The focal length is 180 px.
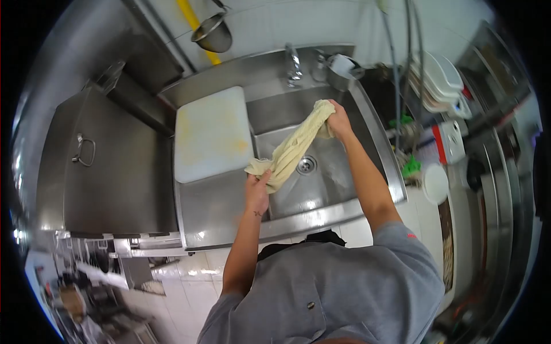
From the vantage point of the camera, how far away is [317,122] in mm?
466

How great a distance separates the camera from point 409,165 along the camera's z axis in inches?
34.34

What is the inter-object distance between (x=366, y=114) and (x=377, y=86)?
0.658m

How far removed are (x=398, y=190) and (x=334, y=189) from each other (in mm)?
374

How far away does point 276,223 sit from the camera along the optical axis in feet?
1.894

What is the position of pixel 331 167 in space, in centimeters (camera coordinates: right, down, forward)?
(28.5, -4.7, 92.8)

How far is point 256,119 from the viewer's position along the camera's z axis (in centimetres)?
105.1

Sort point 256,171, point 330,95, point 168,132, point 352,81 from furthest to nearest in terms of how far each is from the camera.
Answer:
1. point 330,95
2. point 168,132
3. point 352,81
4. point 256,171

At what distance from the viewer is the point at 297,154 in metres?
0.503

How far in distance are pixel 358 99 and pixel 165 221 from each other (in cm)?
100.7

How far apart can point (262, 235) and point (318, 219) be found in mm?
201

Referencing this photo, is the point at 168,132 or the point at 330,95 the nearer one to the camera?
the point at 168,132

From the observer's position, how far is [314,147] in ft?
3.081

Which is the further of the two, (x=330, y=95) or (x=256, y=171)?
(x=330, y=95)

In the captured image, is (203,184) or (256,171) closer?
(256,171)

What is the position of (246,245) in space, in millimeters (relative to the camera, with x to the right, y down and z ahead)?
(-80, 172, 411)

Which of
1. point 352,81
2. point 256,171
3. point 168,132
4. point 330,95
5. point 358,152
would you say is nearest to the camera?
point 358,152

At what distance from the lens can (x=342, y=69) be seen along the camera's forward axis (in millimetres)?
619

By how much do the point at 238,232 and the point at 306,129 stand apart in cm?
33.8

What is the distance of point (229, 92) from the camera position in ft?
2.269

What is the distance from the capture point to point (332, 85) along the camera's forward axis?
71.4 cm

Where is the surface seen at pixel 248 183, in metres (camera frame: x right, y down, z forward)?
(-0.083, 0.020, 0.468)

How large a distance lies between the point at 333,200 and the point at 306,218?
355 millimetres
